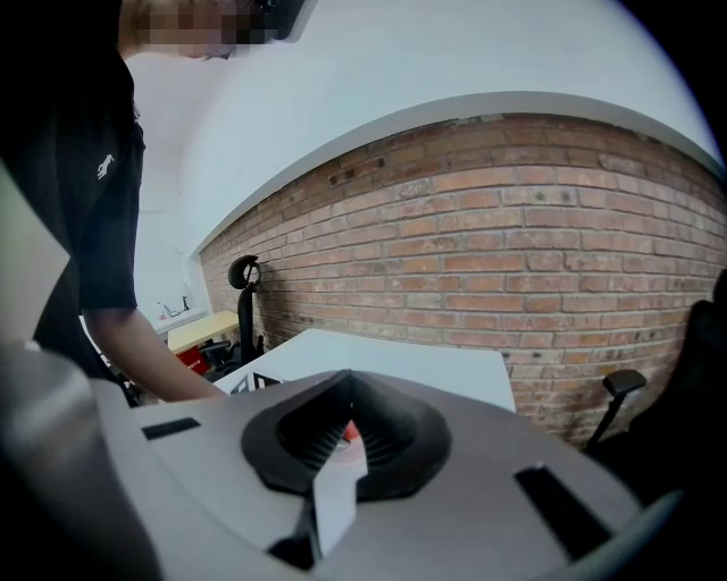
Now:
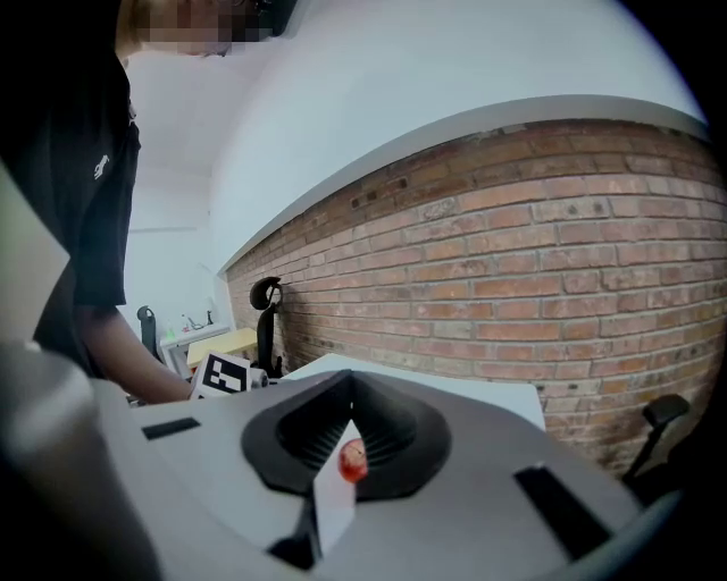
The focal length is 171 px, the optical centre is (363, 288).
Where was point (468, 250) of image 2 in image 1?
[439, 228]
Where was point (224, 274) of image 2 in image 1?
[198, 256]
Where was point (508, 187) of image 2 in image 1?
[480, 172]
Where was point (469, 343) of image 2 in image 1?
[439, 312]
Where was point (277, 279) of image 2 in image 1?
[255, 258]
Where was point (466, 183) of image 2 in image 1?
[441, 165]
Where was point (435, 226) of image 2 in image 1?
[410, 205]
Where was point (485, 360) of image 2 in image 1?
[454, 328]
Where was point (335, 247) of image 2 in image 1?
[313, 224]
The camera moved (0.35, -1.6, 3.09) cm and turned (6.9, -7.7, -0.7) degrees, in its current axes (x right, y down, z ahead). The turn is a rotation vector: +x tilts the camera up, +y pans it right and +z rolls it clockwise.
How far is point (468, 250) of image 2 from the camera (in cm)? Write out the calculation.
Same point in image 1: (439, 228)
Lens distortion: too large to triangulate
Depth by eye ~ 40.1 cm
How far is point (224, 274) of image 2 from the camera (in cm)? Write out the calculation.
Same point in image 1: (198, 256)
Lens distortion: too large to triangulate
Depth by eye ~ 182.4 cm
